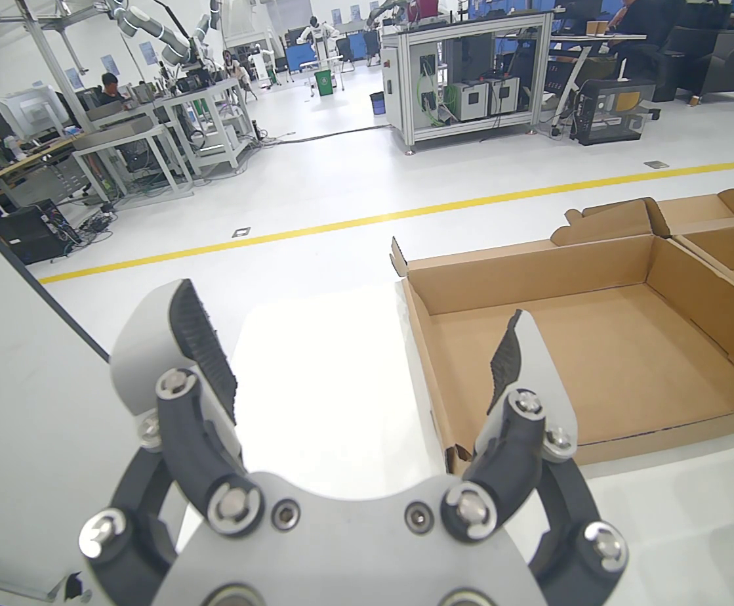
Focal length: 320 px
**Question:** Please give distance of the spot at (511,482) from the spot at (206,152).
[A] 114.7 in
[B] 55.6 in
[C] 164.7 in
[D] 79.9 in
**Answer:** C

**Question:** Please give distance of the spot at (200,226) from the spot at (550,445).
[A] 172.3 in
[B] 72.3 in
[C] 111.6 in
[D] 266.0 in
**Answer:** C

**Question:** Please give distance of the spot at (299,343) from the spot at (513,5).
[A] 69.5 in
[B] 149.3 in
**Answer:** B

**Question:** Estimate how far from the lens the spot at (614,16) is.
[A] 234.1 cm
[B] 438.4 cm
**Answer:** A

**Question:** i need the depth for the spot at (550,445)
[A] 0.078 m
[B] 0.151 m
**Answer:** A

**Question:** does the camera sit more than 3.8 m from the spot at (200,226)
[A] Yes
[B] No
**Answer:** B

